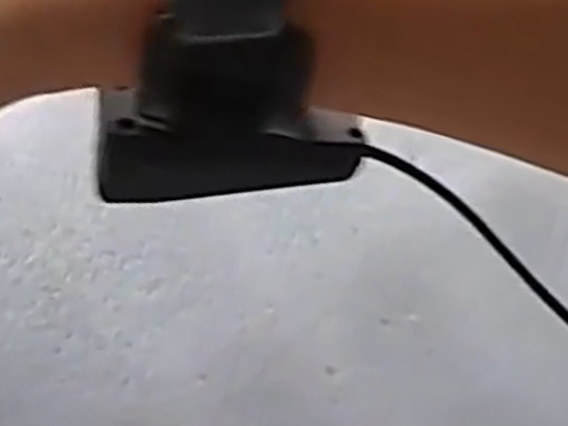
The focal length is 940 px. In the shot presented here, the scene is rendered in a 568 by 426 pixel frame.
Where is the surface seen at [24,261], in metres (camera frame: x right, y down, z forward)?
(-0.097, 0.019, 0.350)

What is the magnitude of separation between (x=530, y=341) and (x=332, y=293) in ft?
0.241

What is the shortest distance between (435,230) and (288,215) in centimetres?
5.6

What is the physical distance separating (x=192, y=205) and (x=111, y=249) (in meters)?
0.035

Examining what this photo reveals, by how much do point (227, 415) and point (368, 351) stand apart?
5.6 cm

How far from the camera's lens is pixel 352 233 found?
0.362 meters

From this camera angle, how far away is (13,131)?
0.366 m

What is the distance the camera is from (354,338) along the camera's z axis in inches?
13.65

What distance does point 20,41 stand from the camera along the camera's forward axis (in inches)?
7.82

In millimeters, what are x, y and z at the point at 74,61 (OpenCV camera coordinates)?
(-45, -33, 202)

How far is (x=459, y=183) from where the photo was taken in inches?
14.94

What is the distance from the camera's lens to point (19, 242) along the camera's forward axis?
0.351 m

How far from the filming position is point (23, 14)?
7.70 inches

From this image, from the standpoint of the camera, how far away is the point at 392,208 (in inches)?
14.46

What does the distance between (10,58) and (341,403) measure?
0.188m

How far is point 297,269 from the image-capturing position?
0.353 meters

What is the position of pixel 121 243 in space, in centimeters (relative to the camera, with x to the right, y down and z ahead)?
(-6.2, 1.2, 35.4)
